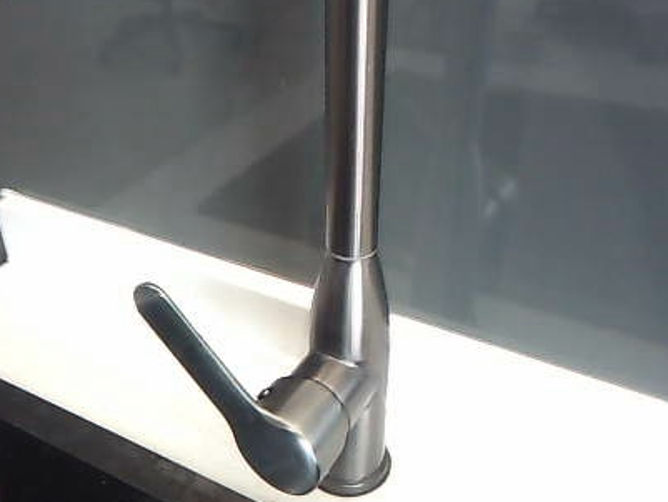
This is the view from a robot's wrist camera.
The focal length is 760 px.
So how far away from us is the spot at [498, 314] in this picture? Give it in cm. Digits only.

41.9

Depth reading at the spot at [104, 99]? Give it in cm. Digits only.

47.9

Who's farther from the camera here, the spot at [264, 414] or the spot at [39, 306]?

spot at [39, 306]

